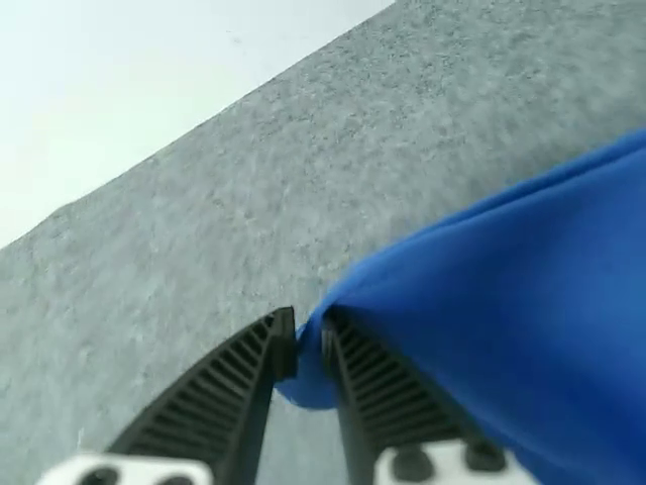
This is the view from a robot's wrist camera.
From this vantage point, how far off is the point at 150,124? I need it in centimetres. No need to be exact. 35 centimetres
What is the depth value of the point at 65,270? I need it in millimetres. 338 millimetres
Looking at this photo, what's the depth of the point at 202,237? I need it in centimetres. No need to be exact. 31 centimetres
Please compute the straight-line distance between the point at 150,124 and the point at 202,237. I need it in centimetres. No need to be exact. 11 centimetres
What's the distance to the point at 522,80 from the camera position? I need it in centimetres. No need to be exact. 28 centimetres
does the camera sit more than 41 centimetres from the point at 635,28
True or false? False
